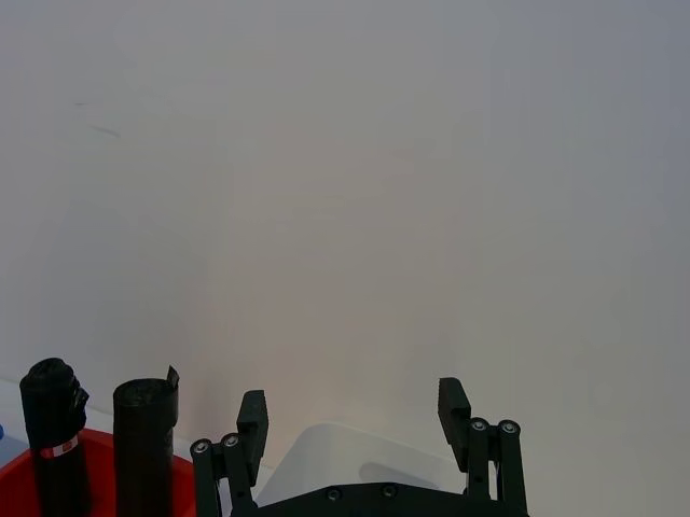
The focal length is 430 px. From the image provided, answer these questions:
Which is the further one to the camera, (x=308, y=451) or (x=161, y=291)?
(x=161, y=291)

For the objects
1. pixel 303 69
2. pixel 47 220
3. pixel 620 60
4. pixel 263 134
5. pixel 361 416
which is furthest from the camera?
pixel 47 220

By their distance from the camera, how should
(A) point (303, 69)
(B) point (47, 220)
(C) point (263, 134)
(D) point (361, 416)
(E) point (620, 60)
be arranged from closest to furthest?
(E) point (620, 60) → (A) point (303, 69) → (C) point (263, 134) → (D) point (361, 416) → (B) point (47, 220)

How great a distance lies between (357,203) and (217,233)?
14.8 cm

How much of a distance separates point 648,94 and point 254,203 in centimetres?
31.8

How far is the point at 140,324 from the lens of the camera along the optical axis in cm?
48.3

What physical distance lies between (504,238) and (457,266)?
0.145 ft

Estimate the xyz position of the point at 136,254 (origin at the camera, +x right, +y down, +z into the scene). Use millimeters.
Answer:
(-223, -5, 457)

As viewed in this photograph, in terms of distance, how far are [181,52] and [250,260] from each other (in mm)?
200

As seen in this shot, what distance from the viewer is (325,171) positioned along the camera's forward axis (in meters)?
0.373

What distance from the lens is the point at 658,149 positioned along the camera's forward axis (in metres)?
0.295

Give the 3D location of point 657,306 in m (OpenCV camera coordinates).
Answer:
(0.242, 0.037, 0.324)

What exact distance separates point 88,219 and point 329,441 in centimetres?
34.8

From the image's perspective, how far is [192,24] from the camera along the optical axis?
370 mm

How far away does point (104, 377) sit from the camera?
1.722 feet

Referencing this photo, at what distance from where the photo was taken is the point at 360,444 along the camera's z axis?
403 millimetres

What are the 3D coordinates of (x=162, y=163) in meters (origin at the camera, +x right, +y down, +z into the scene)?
(-0.178, -0.095, 0.418)

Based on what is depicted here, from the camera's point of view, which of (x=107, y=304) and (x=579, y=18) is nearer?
(x=579, y=18)

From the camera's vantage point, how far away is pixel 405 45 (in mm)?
325

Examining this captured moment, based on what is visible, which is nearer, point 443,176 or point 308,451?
point 443,176

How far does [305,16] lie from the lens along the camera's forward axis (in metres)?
0.340

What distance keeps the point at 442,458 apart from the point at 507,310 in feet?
0.485

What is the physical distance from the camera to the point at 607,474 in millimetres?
374
